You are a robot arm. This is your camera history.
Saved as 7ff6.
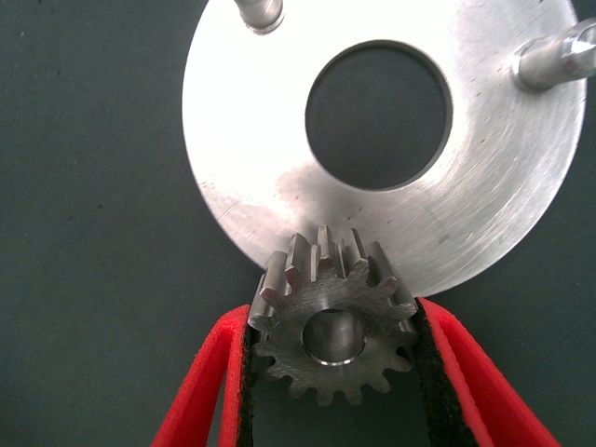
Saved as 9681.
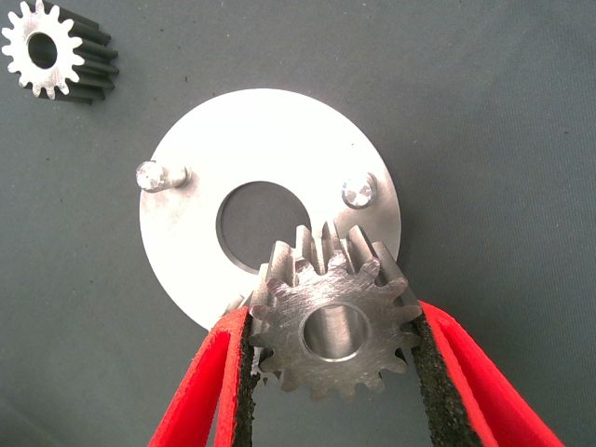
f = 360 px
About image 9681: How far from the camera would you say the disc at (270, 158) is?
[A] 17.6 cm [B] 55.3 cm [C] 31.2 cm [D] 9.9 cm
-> A
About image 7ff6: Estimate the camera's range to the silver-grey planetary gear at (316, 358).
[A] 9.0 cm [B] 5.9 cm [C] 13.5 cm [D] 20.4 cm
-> A
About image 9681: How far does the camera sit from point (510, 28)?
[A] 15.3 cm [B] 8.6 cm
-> A
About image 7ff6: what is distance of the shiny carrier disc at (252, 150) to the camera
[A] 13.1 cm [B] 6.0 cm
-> A
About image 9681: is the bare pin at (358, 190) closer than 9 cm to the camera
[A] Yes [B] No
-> B
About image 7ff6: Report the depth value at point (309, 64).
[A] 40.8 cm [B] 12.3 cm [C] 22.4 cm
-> B
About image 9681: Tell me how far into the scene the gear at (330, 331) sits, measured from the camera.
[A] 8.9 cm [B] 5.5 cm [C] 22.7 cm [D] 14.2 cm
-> A
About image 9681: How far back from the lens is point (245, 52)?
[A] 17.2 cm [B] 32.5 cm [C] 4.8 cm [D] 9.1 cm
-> A
